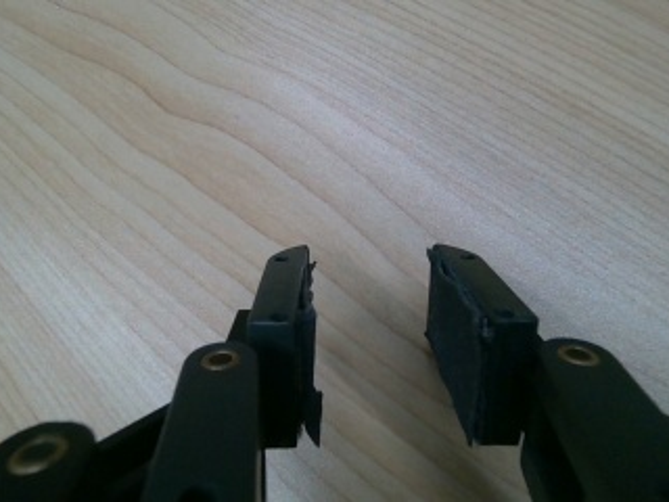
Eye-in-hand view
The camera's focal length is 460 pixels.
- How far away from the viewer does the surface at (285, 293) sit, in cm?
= 8
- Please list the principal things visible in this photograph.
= Black gripper jaws, wood-grain surface
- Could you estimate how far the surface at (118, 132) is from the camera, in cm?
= 15
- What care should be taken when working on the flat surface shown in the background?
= Avoid pressing or dragging hard parts across it, as they may scratch it.
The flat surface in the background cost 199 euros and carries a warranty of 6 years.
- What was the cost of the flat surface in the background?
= 199 euros
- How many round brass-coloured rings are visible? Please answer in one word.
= Three
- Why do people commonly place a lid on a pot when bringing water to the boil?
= A lid retains heat, so the water boils sooner and less energy is used.
